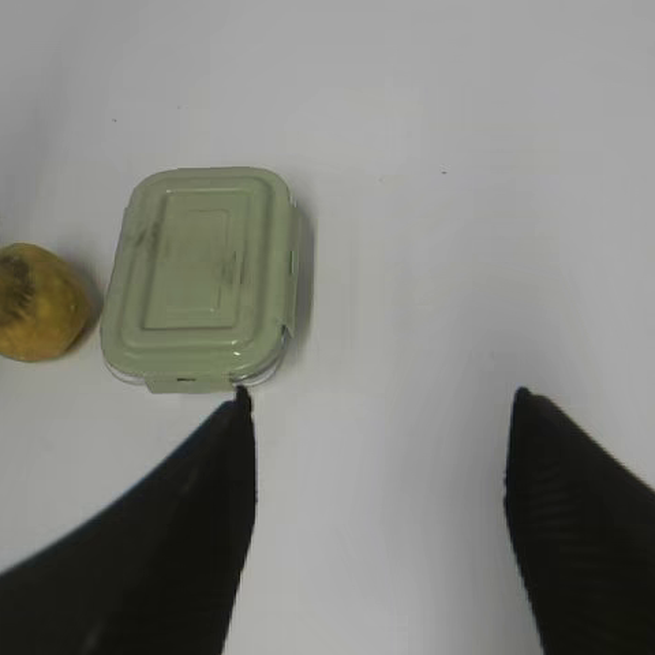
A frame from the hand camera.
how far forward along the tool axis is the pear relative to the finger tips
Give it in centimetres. 25.1 centimeters
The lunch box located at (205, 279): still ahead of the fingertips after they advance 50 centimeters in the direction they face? no
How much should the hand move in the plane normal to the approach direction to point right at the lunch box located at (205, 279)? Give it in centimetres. left: 9.6 centimeters; down: 7.3 centimeters
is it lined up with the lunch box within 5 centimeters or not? no
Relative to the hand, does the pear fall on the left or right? left
